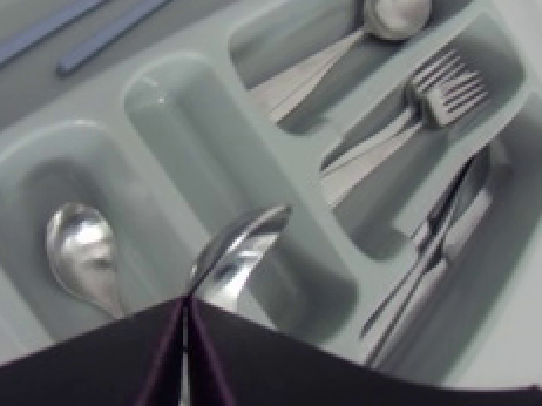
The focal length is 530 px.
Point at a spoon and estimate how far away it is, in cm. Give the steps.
Position in the image: (80, 235)
Opposite edges: (73, 202), (89, 302)
Span in the image = sqrt((89 - 73)^2 + (302 - 202)^2) = 101 px
Real span ≈ 3.8 cm
Distance = focal length * real span / span in the image = 530 * 3.8 / 101 = 19.9 cm
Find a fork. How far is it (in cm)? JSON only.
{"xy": [444, 88], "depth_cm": 32.8}
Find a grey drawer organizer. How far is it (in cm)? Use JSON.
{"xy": [137, 137], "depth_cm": 18.8}
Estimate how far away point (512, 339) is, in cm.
31.6
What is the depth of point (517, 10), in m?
0.478
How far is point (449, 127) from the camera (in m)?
0.319
